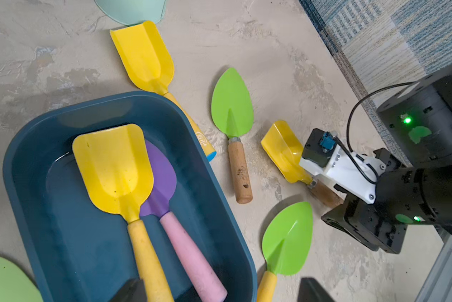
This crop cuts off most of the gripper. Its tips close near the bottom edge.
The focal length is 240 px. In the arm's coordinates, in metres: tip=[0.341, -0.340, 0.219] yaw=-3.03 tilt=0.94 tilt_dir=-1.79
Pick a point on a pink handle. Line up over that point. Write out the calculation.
Pink handle: pixel (188, 253)
Where the gripper would land: (153, 274)
Gap right in the picture ≈ 0.033 m
Gap up in the picture ≈ 0.018 m
Picture right, in the arm's axes = (cos(yaw), sin(yaw)) = (cos(-3.03), sin(-3.03)) = (-0.994, -0.111)
Picture up, in the arm's axes = (-sin(yaw), cos(yaw)) = (0.111, -0.994)
Move = gap right * picture right + gap up * picture up = 0.033 * (-0.994, -0.111) + 0.018 * (0.111, -0.994) = (-0.031, -0.022) m
New position = tip + move = (0.341, -0.340) + (-0.031, -0.022) = (0.310, -0.362) m
Length of the move = sqrt((-0.031)^2 + (-0.022)^2) = 0.038 m
Already lined up (within 0.02 m)? 0.038 >= 0.02, so no
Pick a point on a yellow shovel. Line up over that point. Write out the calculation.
Yellow shovel: pixel (113, 167)
Where the gripper would land: (153, 274)
Gap right in the picture ≈ -0.052 m
Gap up in the picture ≈ 0.099 m
Picture right, in the arm's axes = (cos(yaw), sin(yaw)) = (cos(-3.03), sin(-3.03)) = (-0.994, -0.111)
Picture up, in the arm's axes = (-sin(yaw), cos(yaw)) = (0.111, -0.994)
Move = gap right * picture right + gap up * picture up = -0.052 * (-0.994, -0.111) + 0.099 * (0.111, -0.994) = (0.063, -0.093) m
New position = tip + move = (0.341, -0.340) + (0.063, -0.093) = (0.404, -0.433) m
Length of the move = sqrt(0.063^2 + (-0.093)^2) = 0.112 m
Already lined up (within 0.02 m)? 0.112 >= 0.02, so no
